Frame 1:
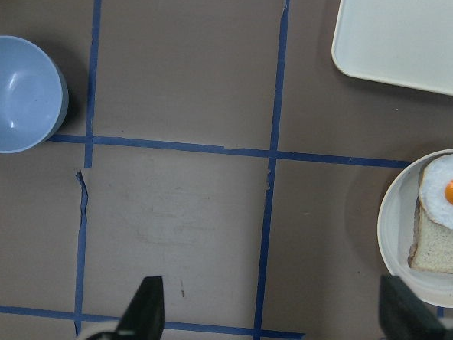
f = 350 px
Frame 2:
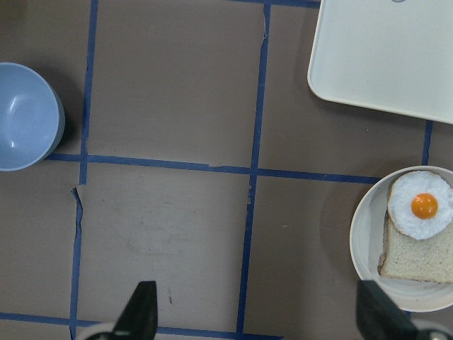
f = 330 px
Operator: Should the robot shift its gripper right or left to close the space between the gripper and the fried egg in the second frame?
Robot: right
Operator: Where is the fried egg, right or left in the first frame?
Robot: right
